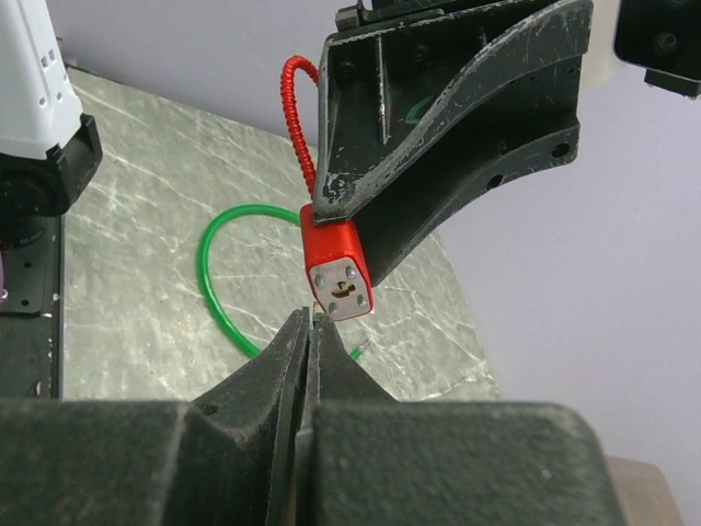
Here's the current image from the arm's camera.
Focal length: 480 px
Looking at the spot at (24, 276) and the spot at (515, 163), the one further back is the spot at (24, 276).
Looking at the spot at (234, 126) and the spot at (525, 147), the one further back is the spot at (234, 126).
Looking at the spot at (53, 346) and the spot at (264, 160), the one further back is the spot at (264, 160).
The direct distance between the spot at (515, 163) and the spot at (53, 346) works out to 0.43 m.
